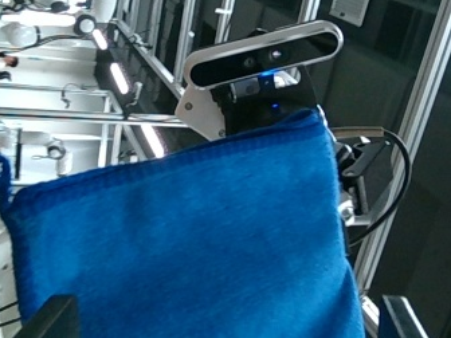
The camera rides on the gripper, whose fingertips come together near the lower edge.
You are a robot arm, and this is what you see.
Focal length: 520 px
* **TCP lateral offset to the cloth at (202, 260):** 0.012 meters to the left
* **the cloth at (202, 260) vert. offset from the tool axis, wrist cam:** 0.012 meters up
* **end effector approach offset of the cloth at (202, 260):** 0.030 meters
